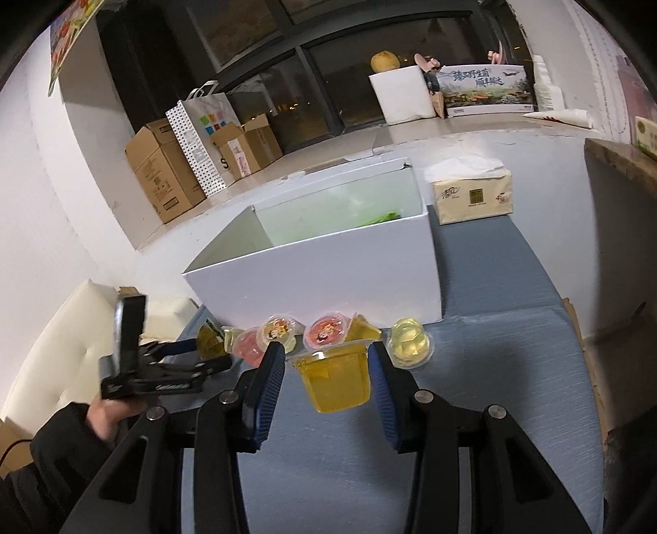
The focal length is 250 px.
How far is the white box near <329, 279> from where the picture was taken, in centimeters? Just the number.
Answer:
23
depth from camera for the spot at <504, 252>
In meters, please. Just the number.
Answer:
0.27
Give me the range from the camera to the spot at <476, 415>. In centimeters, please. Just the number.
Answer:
7
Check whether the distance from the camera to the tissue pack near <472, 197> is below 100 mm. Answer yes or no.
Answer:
no
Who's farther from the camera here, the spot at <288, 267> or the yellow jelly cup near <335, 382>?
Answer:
spot at <288, 267>
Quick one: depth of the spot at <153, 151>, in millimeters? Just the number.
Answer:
671
